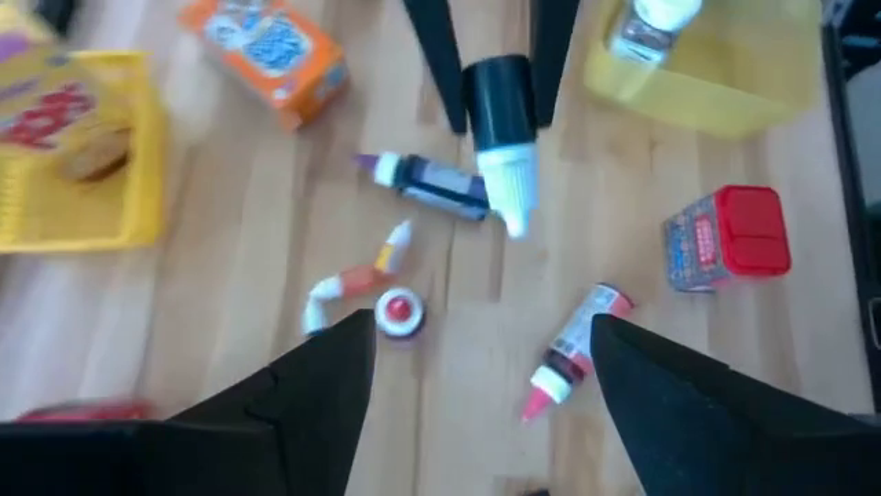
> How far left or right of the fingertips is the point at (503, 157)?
right: 6 millimeters
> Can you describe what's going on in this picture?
Several small bottles with pointed tips, some small packages and a couple of yellow containers are scattered over a light wooden surface. Dark gripper fingers show at the bottom edge, and two more dark prongs at the top hold a small dark bottle with a white and pale blue tip.
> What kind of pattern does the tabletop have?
It has a light wood grain with strips of slightly different tan shades.
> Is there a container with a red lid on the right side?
Yes, there is.
